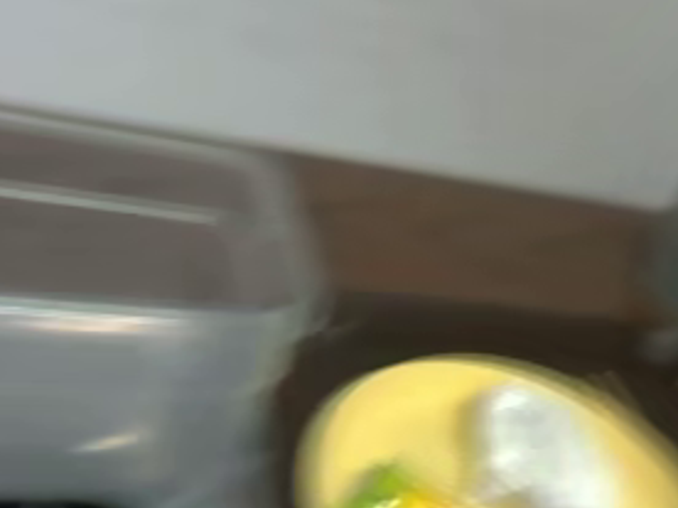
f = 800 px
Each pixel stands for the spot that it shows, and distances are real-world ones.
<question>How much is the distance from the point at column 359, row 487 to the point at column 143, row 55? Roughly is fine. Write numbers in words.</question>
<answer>Thirty-six centimetres</answer>
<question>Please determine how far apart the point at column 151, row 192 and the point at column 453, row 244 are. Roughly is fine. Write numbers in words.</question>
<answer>Twenty-six centimetres</answer>
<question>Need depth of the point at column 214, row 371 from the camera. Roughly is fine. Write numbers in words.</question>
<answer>Twenty-seven centimetres</answer>
